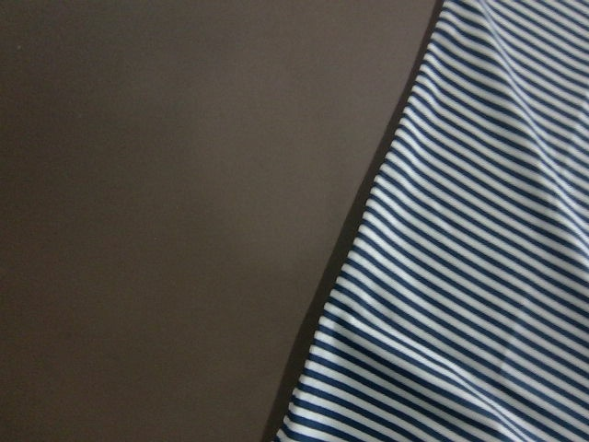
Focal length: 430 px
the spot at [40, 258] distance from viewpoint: 19 cm.
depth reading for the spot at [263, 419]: 19 cm.
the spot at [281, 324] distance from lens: 19 cm.
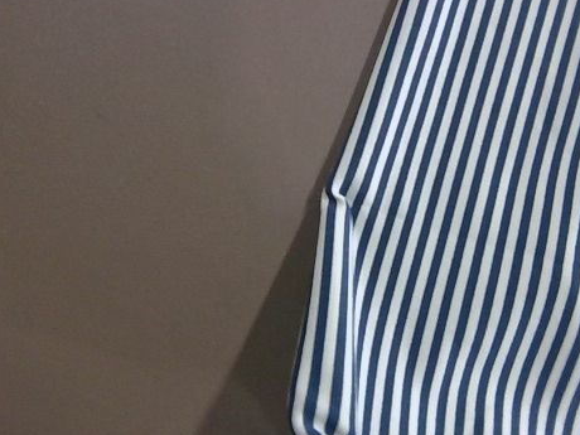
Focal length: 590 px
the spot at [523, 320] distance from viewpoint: 21 cm.
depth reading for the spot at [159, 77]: 21 cm.
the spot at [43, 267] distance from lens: 21 cm.
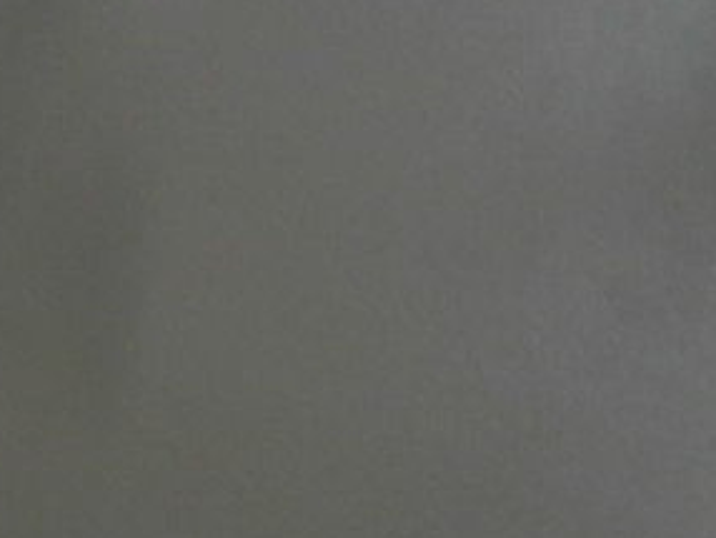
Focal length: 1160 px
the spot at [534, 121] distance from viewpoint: 35 cm.
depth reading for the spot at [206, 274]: 31 cm.
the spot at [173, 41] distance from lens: 32 cm.
